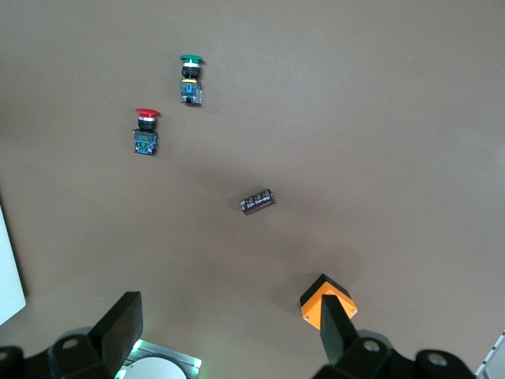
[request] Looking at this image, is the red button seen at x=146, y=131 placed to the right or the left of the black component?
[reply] left
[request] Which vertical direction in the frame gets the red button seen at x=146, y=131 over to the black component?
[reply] down
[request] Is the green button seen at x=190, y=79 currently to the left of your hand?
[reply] yes
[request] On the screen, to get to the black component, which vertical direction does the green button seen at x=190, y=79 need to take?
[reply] down
